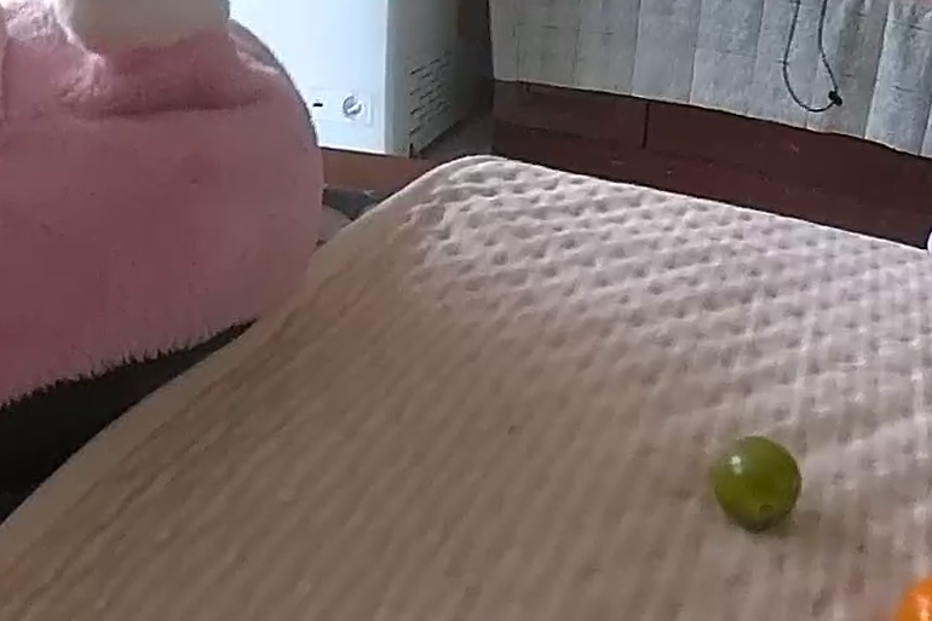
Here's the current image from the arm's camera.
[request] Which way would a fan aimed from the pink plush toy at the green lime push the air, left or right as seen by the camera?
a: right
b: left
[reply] a
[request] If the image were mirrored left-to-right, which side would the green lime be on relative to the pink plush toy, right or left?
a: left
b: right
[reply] a
